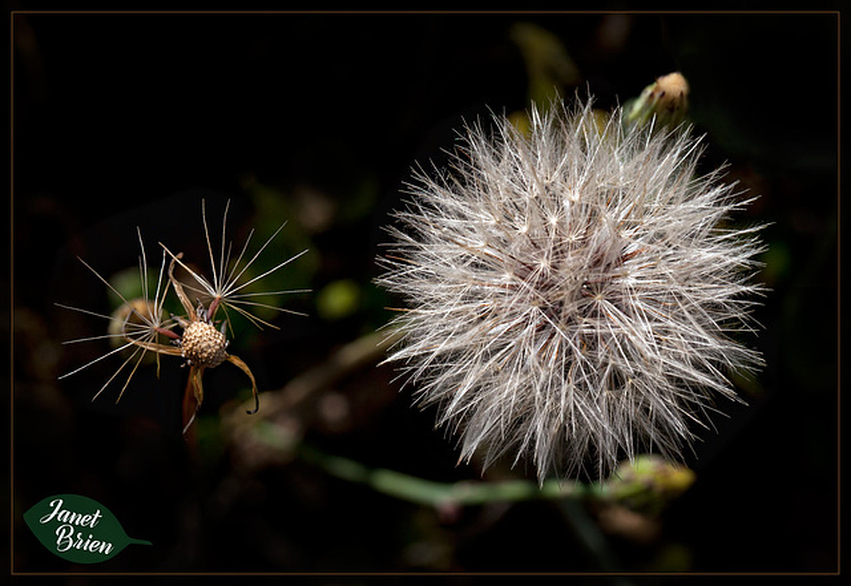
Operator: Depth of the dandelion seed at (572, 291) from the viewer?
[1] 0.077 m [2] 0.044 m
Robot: 1
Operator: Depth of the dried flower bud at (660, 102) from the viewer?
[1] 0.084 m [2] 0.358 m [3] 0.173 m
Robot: 1
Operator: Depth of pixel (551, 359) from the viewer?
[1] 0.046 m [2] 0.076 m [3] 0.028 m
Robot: 2
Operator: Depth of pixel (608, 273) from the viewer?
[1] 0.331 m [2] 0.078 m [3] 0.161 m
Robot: 2
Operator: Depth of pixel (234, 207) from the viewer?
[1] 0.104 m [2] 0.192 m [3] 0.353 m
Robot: 1
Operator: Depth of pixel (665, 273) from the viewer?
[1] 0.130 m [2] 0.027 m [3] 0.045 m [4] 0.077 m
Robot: 4
